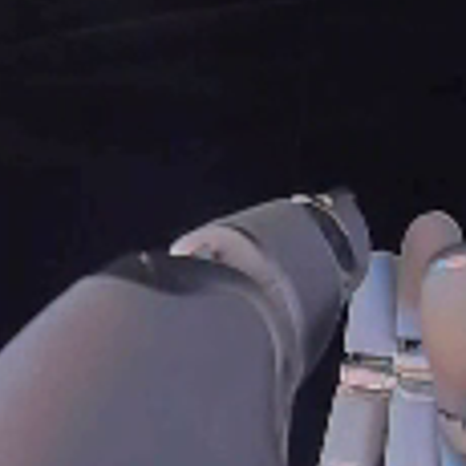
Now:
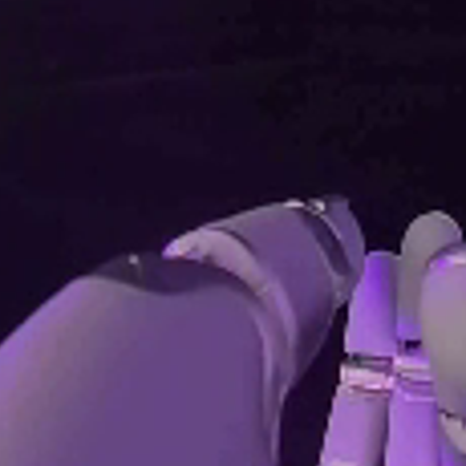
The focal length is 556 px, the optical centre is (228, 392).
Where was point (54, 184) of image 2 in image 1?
[56, 130]
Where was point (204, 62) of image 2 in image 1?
[204, 2]
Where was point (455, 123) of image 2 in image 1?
[459, 54]
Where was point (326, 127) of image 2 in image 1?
[328, 61]
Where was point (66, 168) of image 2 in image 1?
[68, 113]
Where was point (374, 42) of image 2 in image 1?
out of view
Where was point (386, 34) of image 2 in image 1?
out of view
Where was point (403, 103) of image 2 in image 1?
[405, 35]
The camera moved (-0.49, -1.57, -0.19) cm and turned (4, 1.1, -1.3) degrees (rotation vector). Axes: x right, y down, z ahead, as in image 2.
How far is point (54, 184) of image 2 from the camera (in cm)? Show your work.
Same point in image 1: (56, 130)
Lens distortion: too large to triangulate
Depth: about 85.3 cm
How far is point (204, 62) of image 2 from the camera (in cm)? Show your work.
Same point in image 1: (204, 2)
Lens distortion: too large to triangulate
Depth: about 83.9 cm
